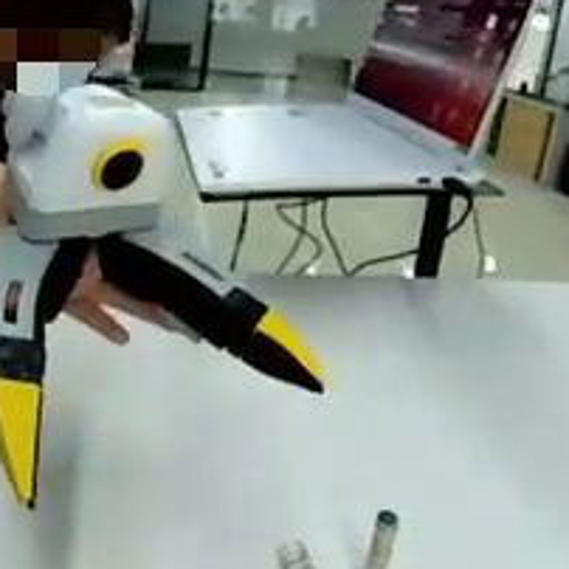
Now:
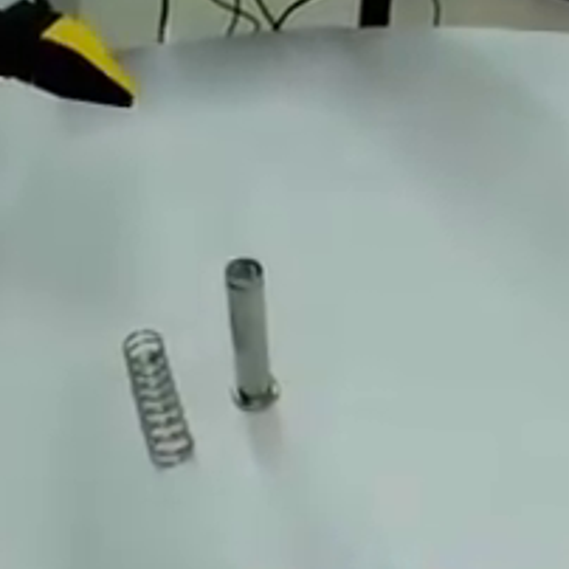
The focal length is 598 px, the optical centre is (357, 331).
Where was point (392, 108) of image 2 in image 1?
[450, 367]
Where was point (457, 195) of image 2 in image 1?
[501, 451]
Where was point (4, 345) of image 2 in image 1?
[175, 537]
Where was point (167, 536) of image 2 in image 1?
out of view
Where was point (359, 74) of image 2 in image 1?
[422, 331]
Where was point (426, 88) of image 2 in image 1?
[475, 348]
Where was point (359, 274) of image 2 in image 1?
[434, 512]
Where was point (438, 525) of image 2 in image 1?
out of view
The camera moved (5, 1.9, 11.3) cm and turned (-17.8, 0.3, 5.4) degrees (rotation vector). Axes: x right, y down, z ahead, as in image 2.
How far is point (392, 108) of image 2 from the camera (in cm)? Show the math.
Same point in image 1: (450, 367)
Lens distortion: too large to triangulate
Depth by eye ≈ 40.1 cm
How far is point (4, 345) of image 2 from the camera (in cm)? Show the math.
Same point in image 1: (175, 537)
Lens distortion: too large to triangulate
Depth by eye ≈ 21.9 cm
